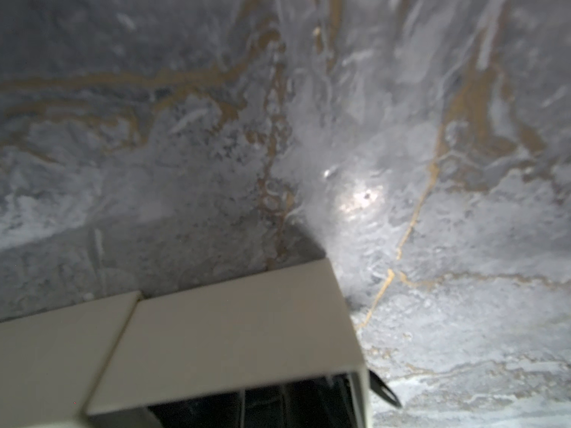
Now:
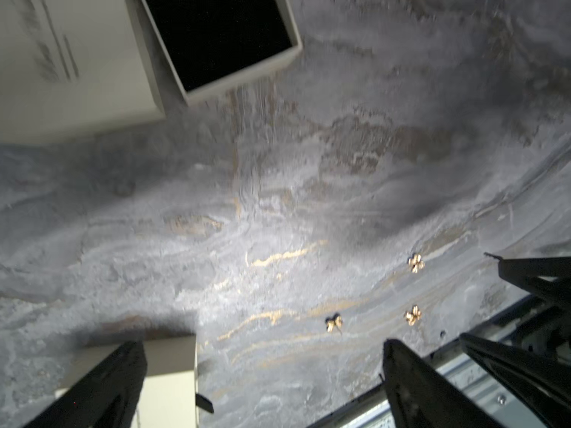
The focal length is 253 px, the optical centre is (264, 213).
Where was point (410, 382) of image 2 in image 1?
on the gripper
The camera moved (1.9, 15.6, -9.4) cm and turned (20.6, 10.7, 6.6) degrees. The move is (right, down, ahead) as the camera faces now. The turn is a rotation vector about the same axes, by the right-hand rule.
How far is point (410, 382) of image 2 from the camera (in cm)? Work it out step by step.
Same point in image 1: it moves with the camera, so can't triangulate
Estimated depth ≈ 8.0 cm
